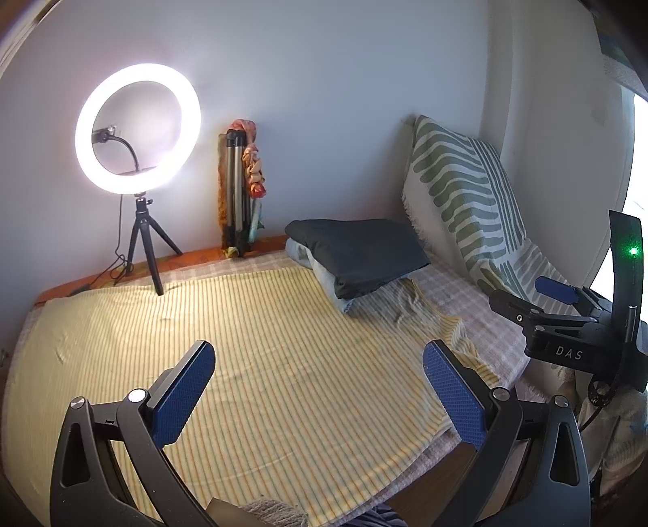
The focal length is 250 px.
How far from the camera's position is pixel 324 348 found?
38.6 centimetres

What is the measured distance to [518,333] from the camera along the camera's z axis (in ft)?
1.467

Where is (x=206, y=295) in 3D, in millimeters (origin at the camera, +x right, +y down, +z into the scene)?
(-229, 56, 462)

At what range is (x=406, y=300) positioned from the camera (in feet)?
1.679

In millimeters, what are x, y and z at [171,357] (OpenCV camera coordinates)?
(-235, 141, 322)

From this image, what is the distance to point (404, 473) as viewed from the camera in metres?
0.216

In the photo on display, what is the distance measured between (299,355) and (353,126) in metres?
0.622

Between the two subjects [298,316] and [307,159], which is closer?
[298,316]

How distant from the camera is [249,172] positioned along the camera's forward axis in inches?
20.47

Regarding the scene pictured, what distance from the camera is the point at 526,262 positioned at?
0.814 m

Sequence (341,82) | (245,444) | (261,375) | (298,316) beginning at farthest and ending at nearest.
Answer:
(341,82) → (298,316) → (261,375) → (245,444)

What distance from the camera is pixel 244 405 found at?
283 millimetres

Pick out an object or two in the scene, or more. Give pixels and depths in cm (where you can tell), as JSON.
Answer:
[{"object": "lit ring light", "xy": [138, 130]}, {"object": "small black tripod", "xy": [148, 247], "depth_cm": 44.3}, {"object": "folded tripod", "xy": [237, 191], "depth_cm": 53.3}]

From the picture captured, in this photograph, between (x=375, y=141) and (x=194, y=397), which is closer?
(x=194, y=397)

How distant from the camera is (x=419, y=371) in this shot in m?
0.354

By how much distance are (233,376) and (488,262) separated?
2.265ft

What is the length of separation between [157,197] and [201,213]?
124 mm

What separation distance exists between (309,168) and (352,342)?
1.574ft
